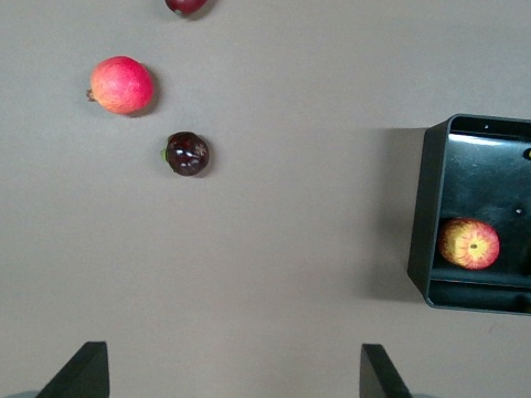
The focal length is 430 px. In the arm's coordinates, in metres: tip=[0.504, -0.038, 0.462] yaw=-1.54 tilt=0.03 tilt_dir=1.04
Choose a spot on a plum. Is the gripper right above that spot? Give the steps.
Plum: at (188, 153)
Spot straight below the gripper: (261, 222)
Error right in the image ≈ -0.094 m
Error up in the image ≈ 0.100 m
Image right, in the arm's axes = (cos(yaw), sin(yaw)) = (cos(-1.54), sin(-1.54)) = (0.031, -1.000)
Image up, in the arm's axes = (-sin(yaw), cos(yaw)) = (1.000, 0.031)
Move = error right * image right + error up * image up = -0.094 * (0.031, -1.000) + 0.100 * (1.000, 0.031) = (0.097, 0.097) m
Goal = tip + move = (0.504, -0.038) + (0.097, 0.097) = (0.601, 0.059) m
Distance to move = sqrt(0.097^2 + 0.097^2) = 0.137 m
Lined up (within 0.02 m)? 0.137 >= 0.02, so no
